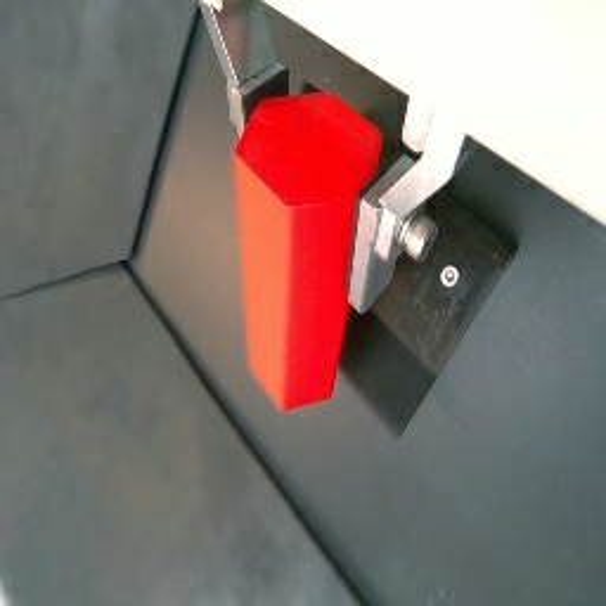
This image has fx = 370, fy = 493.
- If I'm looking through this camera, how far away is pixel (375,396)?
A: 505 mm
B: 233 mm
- B
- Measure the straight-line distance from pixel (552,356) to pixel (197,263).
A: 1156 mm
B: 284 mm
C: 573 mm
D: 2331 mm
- B
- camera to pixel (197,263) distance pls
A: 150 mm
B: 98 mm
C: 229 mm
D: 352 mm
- D
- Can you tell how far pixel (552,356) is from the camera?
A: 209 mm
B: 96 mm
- A
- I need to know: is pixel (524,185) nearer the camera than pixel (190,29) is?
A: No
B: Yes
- B
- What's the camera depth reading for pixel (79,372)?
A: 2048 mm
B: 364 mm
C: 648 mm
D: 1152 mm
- B
